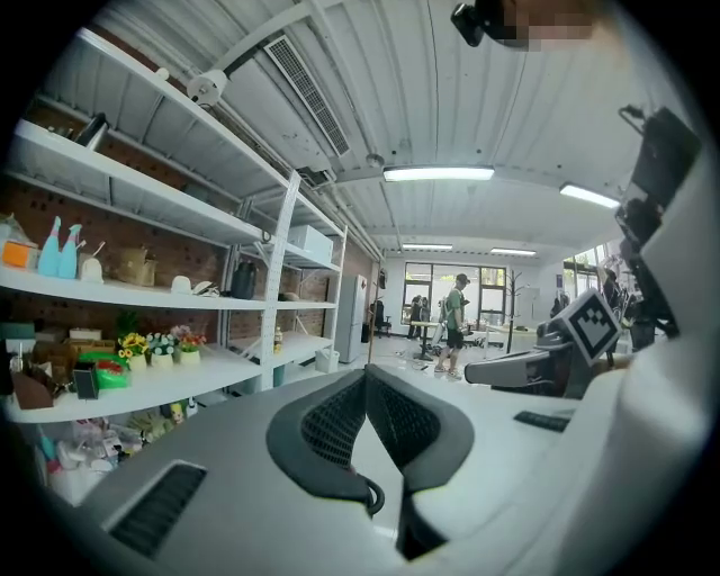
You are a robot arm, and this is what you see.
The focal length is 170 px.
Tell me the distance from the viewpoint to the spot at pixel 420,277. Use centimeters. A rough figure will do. Roughly 540 cm.
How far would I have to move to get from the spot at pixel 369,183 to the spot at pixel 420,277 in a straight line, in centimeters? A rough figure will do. Approximately 370 cm.
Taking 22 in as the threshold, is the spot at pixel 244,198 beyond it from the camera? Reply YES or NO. YES
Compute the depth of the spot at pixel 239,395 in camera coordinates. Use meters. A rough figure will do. Maybe 1.17 m.
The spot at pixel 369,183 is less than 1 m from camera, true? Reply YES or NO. NO
